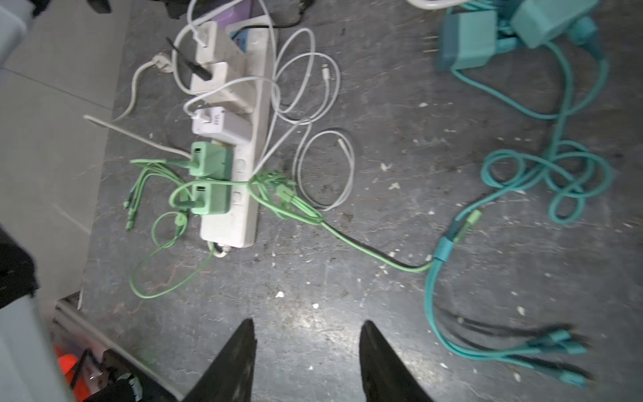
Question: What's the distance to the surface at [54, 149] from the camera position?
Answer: approx. 48 cm

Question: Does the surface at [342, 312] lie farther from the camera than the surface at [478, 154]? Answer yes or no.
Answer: yes

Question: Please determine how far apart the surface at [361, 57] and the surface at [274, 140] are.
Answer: approx. 15 cm

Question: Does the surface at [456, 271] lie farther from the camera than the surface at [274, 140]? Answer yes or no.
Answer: no

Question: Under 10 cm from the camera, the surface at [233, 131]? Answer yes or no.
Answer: no

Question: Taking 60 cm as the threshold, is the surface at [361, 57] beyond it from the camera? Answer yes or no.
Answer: no

